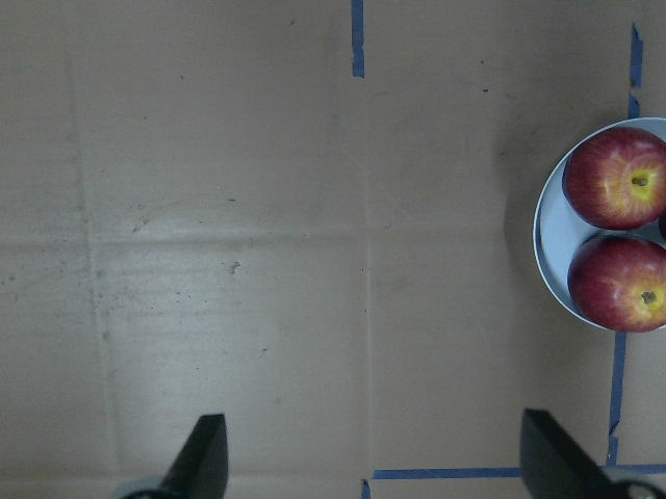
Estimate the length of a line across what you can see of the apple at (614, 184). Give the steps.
Actual size ≈ 7.6 cm
Opposite edges: (614, 127), (614, 229)
Size in pixels = 229 − 127 = 102 px
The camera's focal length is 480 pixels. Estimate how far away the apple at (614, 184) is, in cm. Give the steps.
Depth = focal length × actual size ÷ size in pixels = 480 × 7.6 ÷ 102 = 35.8 cm
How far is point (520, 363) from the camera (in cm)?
44.2
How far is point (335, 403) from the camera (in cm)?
45.2
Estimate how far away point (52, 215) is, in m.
0.429
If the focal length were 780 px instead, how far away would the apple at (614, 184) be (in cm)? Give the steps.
Depth = focal length × actual size ÷ size in pixels = 780 × 7.6 ÷ 102 = 58.1 cm
